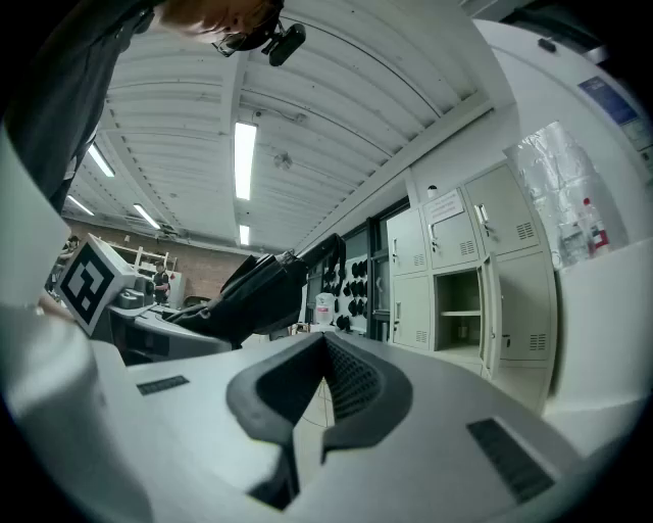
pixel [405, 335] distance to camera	83 cm
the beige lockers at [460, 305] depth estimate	86 cm
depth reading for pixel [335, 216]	282 cm
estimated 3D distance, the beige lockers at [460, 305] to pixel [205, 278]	536 cm
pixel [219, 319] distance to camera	15 cm
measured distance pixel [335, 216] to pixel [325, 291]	165 cm
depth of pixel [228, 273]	415 cm
